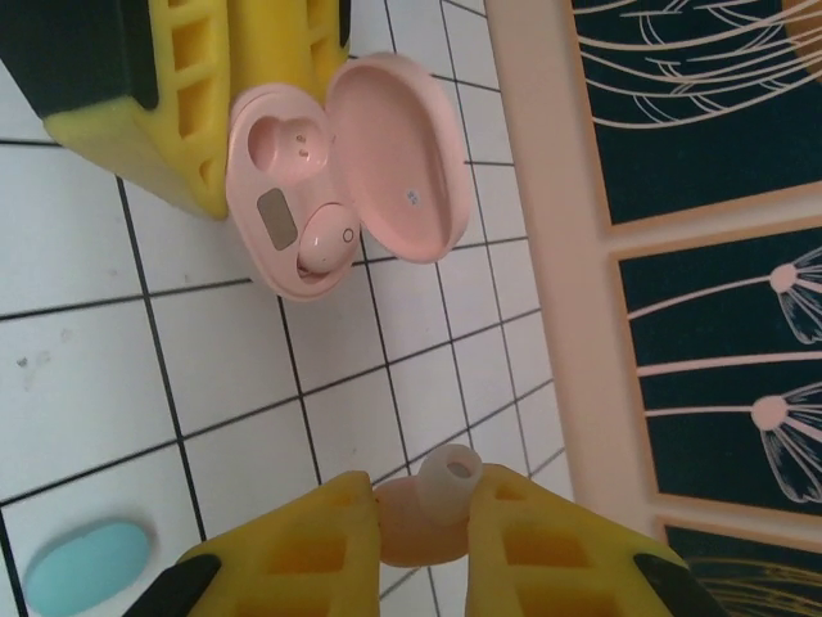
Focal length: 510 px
Sanity check: how long is the lid at [398, 131] really? Round it. -> I make the lid at [398, 131] about 6 cm.
With the gripper opened to 4 cm, will the pink earbud at [332, 230] fit between the fingers? Reply YES or NO. -> YES
